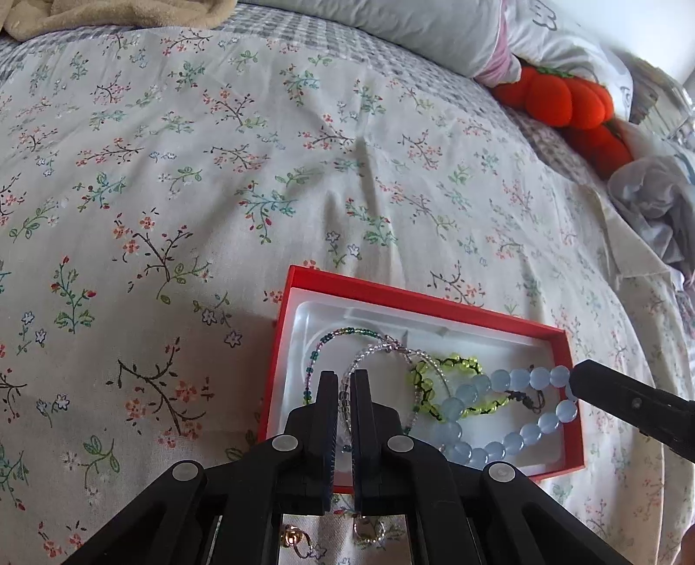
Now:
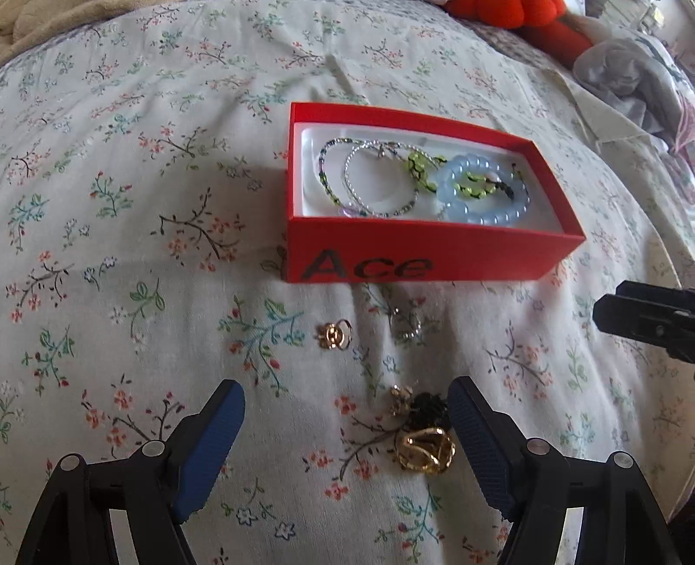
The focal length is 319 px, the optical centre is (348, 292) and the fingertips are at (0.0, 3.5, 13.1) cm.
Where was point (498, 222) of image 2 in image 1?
[505, 455]
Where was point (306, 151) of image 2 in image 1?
[297, 333]
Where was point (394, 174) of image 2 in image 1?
[396, 383]
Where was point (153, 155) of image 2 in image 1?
[126, 256]
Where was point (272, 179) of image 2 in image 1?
[255, 332]
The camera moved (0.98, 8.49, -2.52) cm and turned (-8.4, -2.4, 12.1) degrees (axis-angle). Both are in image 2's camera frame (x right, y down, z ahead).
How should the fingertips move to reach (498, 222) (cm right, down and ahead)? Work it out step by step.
Same point in image 1: (505, 455)
Lens distortion: too large to triangulate
Depth ≈ 16.8 cm
Right of the camera ≈ 8.7 cm
Down from the camera ≈ -4.1 cm
Offset = (right, down, depth) - fingertips = (8.7, -4.1, 16.8) - (0.0, 3.5, 13.1) = (8.7, -7.6, 3.7) cm
Would closing now pinch that exact spot? no
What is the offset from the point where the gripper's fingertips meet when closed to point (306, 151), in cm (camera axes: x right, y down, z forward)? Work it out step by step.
Same point in image 1: (297, 333)
Lens distortion: too large to triangulate
Depth ≈ 16.5 cm
Right of the camera ≈ -2.4 cm
Down from the camera ≈ -7.9 cm
Offset = (right, down, depth) - fingertips = (-2.4, -7.9, 16.5) - (0.0, 3.5, 13.1) = (-2.4, -11.4, 3.4) cm
Would closing now pinch that exact spot? no
